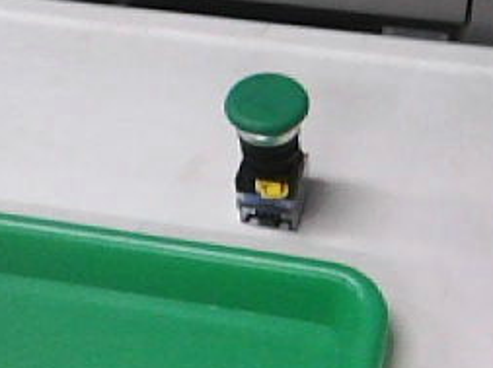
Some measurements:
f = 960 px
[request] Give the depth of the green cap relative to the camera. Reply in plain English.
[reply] From where the picture was taken, the green cap is about 42.7 centimetres away.
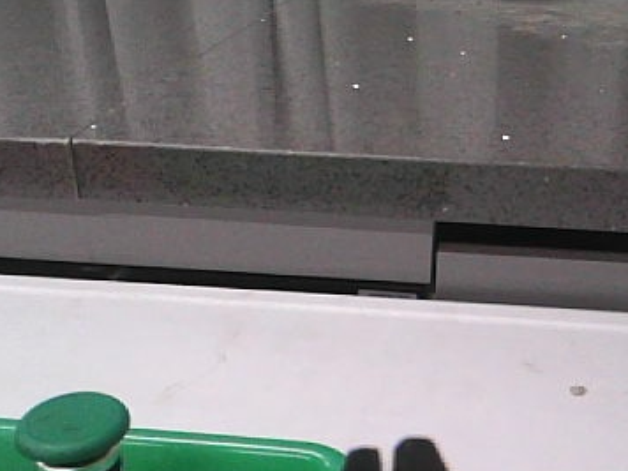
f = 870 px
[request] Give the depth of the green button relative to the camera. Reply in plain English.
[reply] From where the picture was taken, the green button is about 30.3 centimetres away.
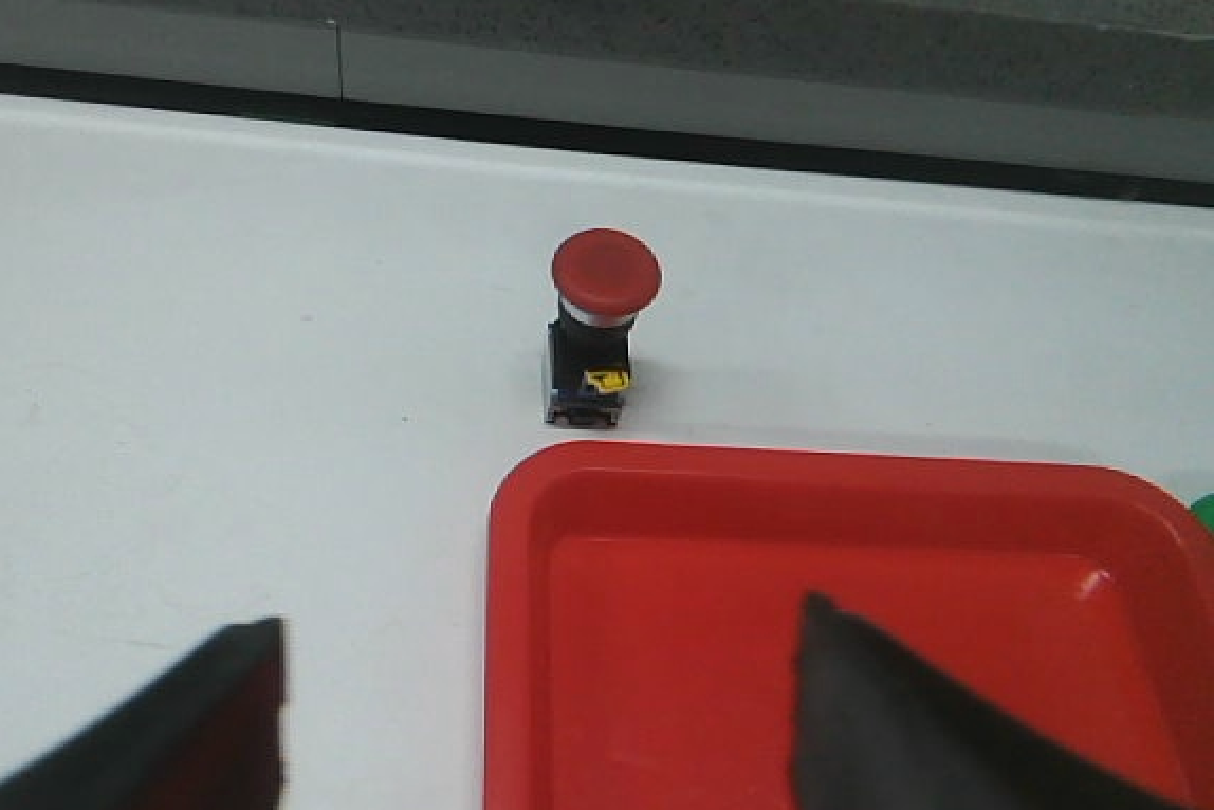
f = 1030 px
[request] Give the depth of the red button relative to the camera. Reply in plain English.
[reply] From where the picture was taken, the red button is about 35.6 centimetres away.
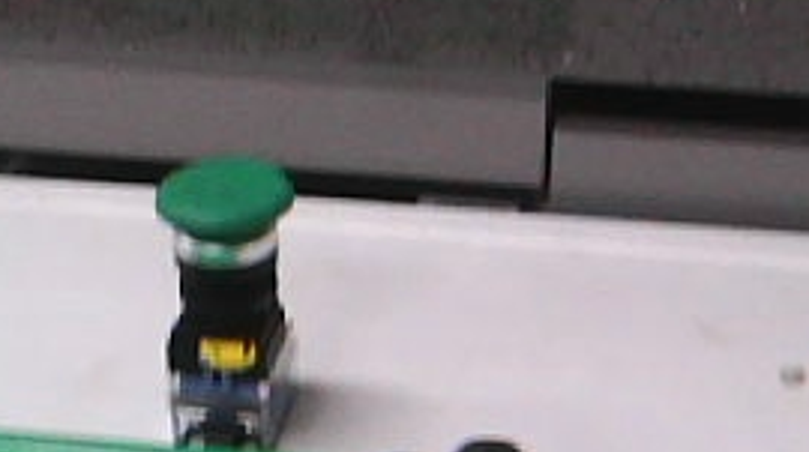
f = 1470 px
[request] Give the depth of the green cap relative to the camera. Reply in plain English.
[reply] From where the picture was taken, the green cap is about 39.9 centimetres away.
